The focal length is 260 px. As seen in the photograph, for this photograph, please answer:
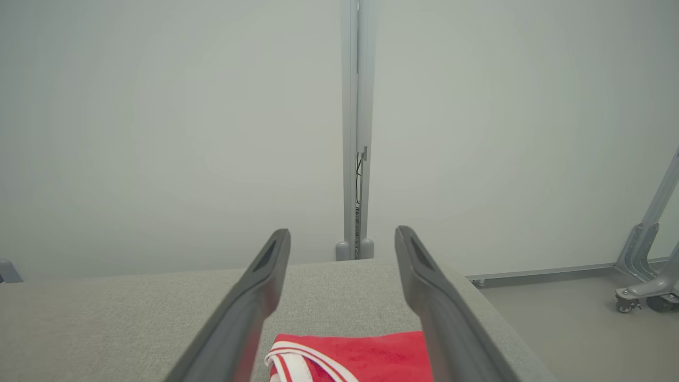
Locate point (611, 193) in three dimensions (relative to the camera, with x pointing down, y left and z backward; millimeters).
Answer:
(9, -800, -728)

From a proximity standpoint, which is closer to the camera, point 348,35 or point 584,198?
point 348,35

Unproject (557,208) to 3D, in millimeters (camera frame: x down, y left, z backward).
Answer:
(53, -629, -729)

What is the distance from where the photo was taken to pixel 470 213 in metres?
0.705

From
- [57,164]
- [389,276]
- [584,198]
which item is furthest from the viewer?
[584,198]

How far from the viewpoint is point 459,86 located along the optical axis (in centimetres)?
58.2

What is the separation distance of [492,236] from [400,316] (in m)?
0.559

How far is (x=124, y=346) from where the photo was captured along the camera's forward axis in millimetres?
278

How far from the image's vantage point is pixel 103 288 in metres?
0.380

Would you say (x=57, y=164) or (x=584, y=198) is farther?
(x=584, y=198)

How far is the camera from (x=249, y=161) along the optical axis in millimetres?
595

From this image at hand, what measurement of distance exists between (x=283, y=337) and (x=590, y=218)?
0.956 meters

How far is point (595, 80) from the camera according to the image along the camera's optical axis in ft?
1.988

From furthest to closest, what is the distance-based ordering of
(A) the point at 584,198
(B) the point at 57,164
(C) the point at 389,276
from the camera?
(A) the point at 584,198 > (B) the point at 57,164 > (C) the point at 389,276

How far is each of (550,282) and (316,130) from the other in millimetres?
941

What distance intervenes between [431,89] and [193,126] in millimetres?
525

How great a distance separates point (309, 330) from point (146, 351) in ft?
0.576

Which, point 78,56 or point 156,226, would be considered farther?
point 156,226

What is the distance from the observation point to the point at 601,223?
0.767m

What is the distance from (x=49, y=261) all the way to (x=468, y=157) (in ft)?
3.561

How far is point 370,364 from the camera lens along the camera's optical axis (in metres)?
0.222

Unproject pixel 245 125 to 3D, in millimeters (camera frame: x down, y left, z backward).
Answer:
(-140, 198, -567)

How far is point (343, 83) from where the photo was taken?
557mm
